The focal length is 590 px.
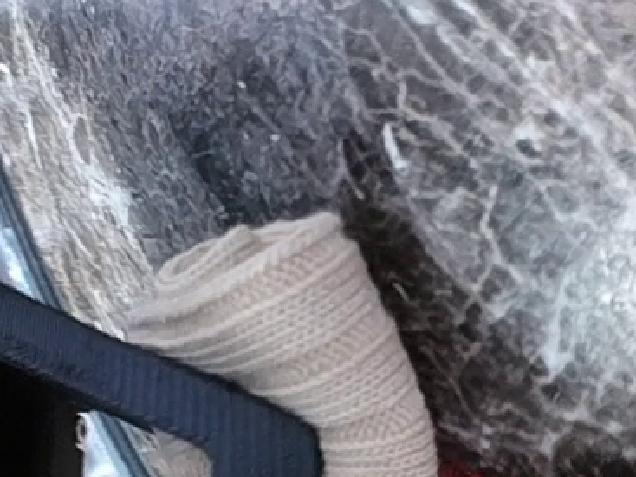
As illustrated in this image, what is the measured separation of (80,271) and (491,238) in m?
0.204

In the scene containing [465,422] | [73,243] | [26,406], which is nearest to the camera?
[465,422]

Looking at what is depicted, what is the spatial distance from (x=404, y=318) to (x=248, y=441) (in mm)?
28

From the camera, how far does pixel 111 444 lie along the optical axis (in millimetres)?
288

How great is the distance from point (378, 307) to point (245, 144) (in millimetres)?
39

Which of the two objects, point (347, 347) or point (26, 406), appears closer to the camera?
point (347, 347)

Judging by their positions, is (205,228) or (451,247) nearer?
(451,247)

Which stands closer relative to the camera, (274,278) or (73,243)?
(274,278)

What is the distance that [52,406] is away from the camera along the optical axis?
116 millimetres

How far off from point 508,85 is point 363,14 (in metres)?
0.023

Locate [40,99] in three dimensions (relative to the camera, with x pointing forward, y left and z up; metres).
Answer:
(0.210, 0.107, 0.055)

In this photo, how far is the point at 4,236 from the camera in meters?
0.380

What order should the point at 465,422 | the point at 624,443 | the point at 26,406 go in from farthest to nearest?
the point at 26,406 → the point at 465,422 → the point at 624,443

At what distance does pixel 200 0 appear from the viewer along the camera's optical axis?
10.0 cm

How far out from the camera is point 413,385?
8.0 cm

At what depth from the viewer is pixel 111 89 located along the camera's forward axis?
0.146m

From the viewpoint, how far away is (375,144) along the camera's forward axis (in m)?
0.077

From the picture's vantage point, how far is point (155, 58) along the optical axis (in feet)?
0.395

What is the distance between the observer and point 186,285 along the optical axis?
0.285 feet

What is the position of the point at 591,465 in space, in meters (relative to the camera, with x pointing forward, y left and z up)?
(0.061, -0.032, -0.026)

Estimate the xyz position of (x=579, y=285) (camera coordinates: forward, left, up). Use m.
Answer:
(0.058, -0.027, -0.005)

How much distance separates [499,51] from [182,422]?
2.40 inches
